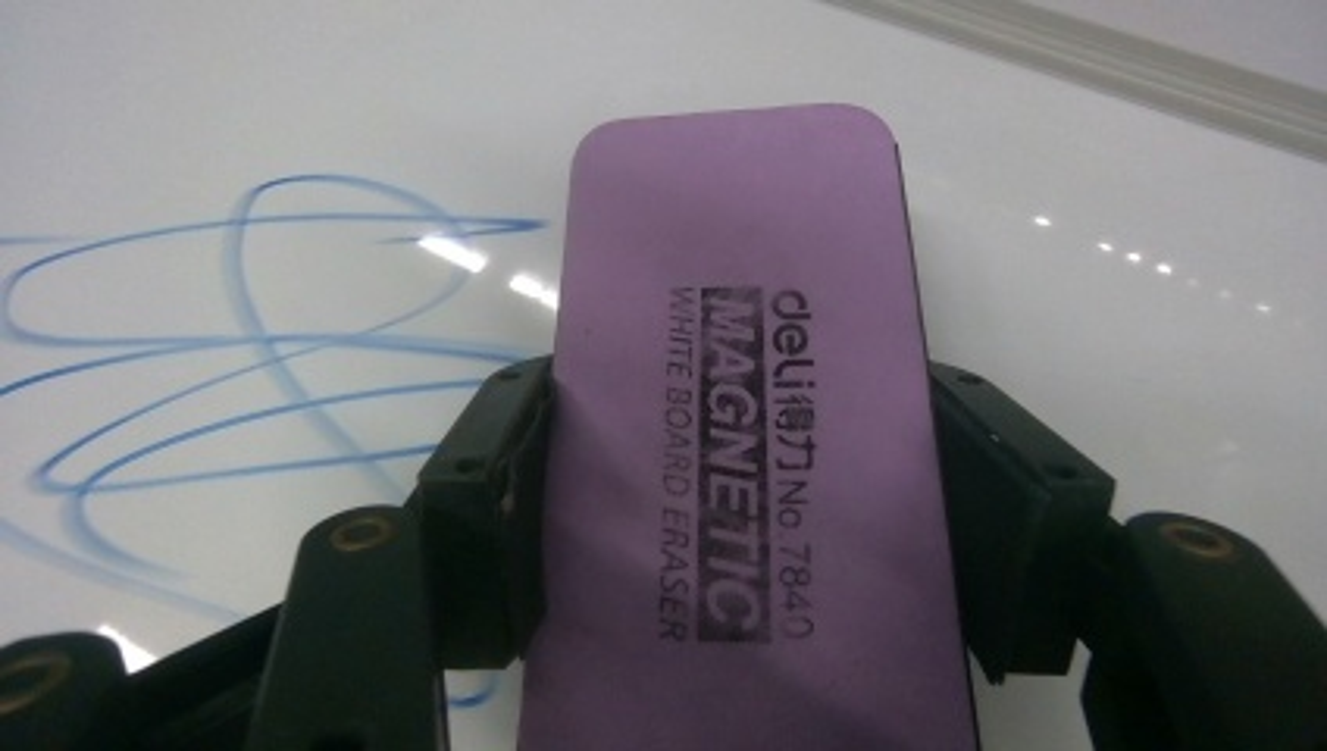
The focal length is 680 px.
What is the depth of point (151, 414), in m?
0.12
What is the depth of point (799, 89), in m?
0.15
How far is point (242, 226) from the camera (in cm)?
13.6
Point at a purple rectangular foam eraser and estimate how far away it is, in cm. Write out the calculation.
Position in the image: (749, 630)
Edges: (555, 428), (931, 428)
Apparent span = 931 - 555 = 376 px
Physical span: about 4.3 cm
Depth = focal length * physical span / apparent span = 680 * 4.3 / 376 = 7.8 cm
